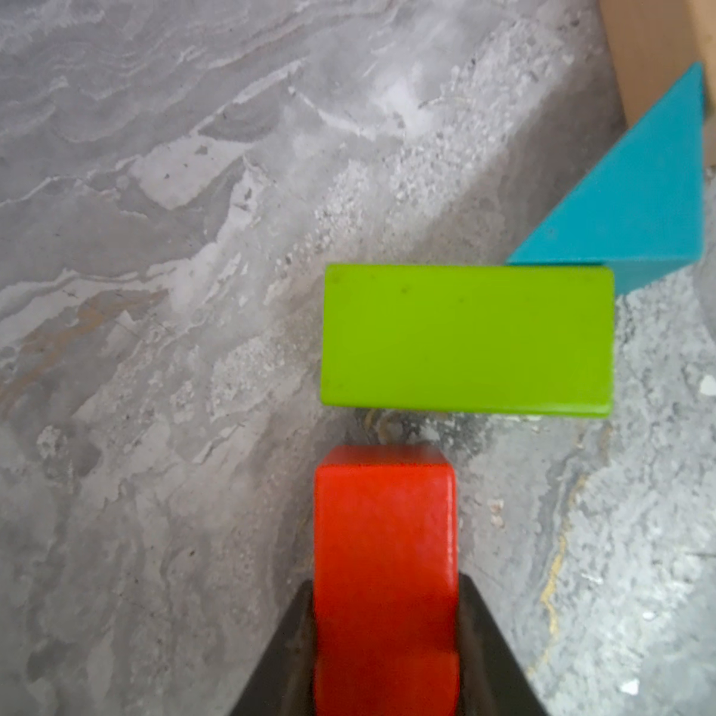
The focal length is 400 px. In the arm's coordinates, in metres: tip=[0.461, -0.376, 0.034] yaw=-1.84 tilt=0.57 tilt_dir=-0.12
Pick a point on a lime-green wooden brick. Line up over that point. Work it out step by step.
Lime-green wooden brick: at (468, 338)
Where the gripper would land: (385, 593)
Offset right in the picture ≈ 0.018 m
Offset up in the picture ≈ 0.055 m
Picture right, in the arm's axes = (cos(yaw), sin(yaw)) = (cos(-1.84), sin(-1.84)) = (-0.266, -0.964)
Picture up, in the arm's axes = (-sin(yaw), cos(yaw)) = (0.964, -0.266)
Move = offset right × picture right + offset up × picture up = 0.018 × (-0.266, -0.964) + 0.055 × (0.964, -0.266) = (0.048, -0.032) m
Target = tip + move = (0.461, -0.376) + (0.048, -0.032) = (0.509, -0.408) m
Distance to move = √(0.048² + (-0.032)²) = 0.058 m
Lined up already (within 0.02 m)? 0.058 ≥ 0.02, so no
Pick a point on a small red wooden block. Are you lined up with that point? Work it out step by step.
Small red wooden block: at (385, 559)
Where the gripper would land: (385, 593)
Offset right in the picture ≈ 0.001 m
Offset up in the picture ≈ 0.014 m
Picture right, in the arm's axes = (cos(yaw), sin(yaw)) = (cos(-1.84), sin(-1.84)) = (-0.266, -0.964)
Picture up, in the arm's axes = (-sin(yaw), cos(yaw)) = (0.964, -0.266)
Move = offset right × picture right + offset up × picture up = 0.001 × (-0.266, -0.964) + 0.014 × (0.964, -0.266) = (0.013, -0.005) m
Target = tip + move = (0.461, -0.376) + (0.013, -0.005) = (0.474, -0.381) m
Distance to move = √(0.013² + (-0.005)²) = 0.014 m
Lined up (within 0.02 m)? 0.014 < 0.02, so yes
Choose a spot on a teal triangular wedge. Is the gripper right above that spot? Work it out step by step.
Teal triangular wedge: at (629, 204)
Where the gripper would land: (385, 593)
Offset right in the picture ≈ 0.050 m
Offset up in the picture ≈ 0.080 m
Picture right, in the arm's axes = (cos(yaw), sin(yaw)) = (cos(-1.84), sin(-1.84)) = (-0.266, -0.964)
Picture up, in the arm's axes = (-sin(yaw), cos(yaw)) = (0.964, -0.266)
Move = offset right × picture right + offset up × picture up = 0.050 × (-0.266, -0.964) + 0.080 × (0.964, -0.266) = (0.064, -0.069) m
Target = tip + move = (0.461, -0.376) + (0.064, -0.069) = (0.525, -0.445) m
Distance to move = √(0.064² + (-0.069)²) = 0.094 m
Lined up (within 0.02 m)? 0.094 ≥ 0.02, so no
